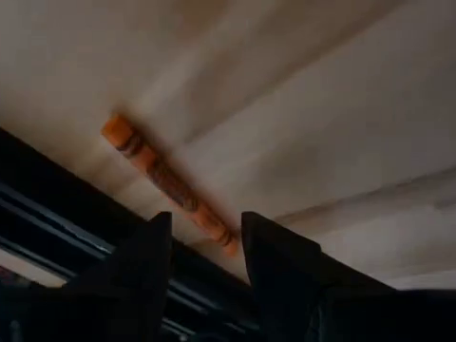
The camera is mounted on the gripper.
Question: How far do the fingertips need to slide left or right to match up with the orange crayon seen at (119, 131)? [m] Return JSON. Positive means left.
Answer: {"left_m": 0.03}

